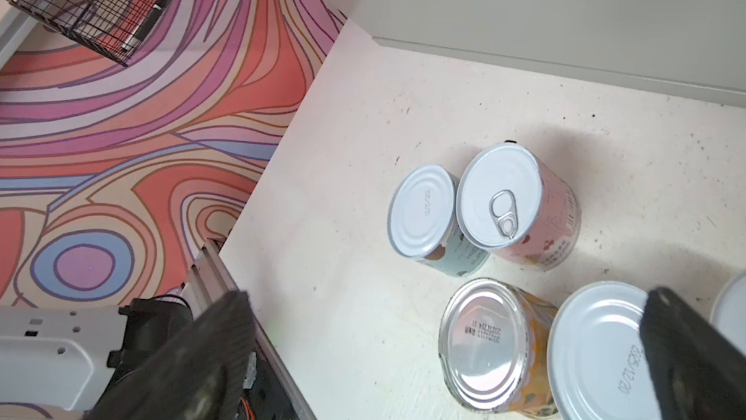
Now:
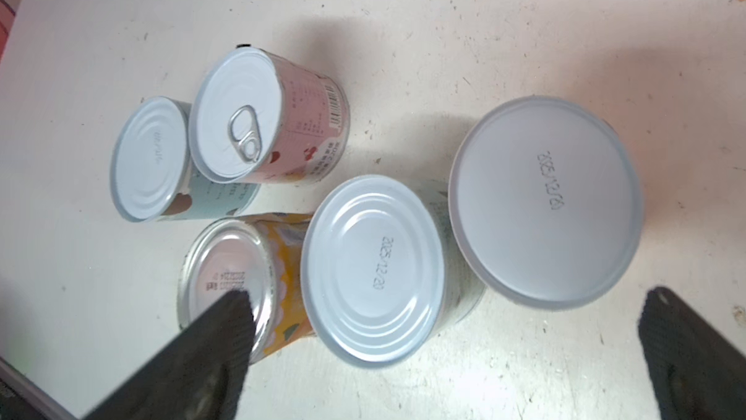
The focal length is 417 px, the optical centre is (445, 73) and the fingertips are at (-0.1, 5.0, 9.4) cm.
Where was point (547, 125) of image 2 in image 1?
out of view
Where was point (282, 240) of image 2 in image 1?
[533, 314]
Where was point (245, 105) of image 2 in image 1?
[506, 189]
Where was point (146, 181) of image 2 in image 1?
[414, 226]
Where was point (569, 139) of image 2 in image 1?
out of view
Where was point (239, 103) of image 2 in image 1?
[501, 187]
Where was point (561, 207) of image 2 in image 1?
out of view
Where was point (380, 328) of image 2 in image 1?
out of view
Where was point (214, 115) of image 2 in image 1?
[478, 190]
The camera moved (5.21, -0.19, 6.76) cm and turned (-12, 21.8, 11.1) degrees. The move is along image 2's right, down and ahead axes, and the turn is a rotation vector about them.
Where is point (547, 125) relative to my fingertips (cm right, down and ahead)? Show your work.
In image 1: out of view, so can't triangulate
Estimated depth ≈ 17.0 cm
Right of the camera = (x - centre x) × depth / focal length = (547 - 445) × 17.0 / 417 = 4.2 cm
Down from the camera = (y - centre y) × depth / focal length = (125 - 73) × 17.0 / 417 = 2.1 cm
Offset = (right, down, depth) - fingertips = (4.2, 2.1, 17.0) - (-0.1, 5.0, 9.4) = (4.3, -2.9, 7.6) cm
Would the fingertips close on that exact spot? no
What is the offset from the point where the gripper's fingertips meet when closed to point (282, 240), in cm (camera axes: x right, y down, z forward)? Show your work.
In image 1: (533, 314)
Lens distortion: small
With the camera's turn undone = (533, 314) rotated by (12, -21.8, -11.1) degrees = (404, 200)
Parallax in x = 404 - 282 = 122 px
Pixels from centre = 404 - 445 = -41 px
Depth = (focal length × move right - pixels from centre × move ahead) / parallax = (417 × 5.21 - (-41) × 6.76) / 122 = (2172.57 - (-277.16)) / 122 = 2449.73 / 122 = 20.1 cm
Right of the camera ≈ -7.8 cm
Down from the camera ≈ 7.5 cm
Offset = (right, down, depth) - fingertips = (-7.8, 7.5, 20.1) - (-0.1, 5.0, 9.4) = (-7.7, 2.5, 10.7) cm
Would the fingertips close on that exact spot? no
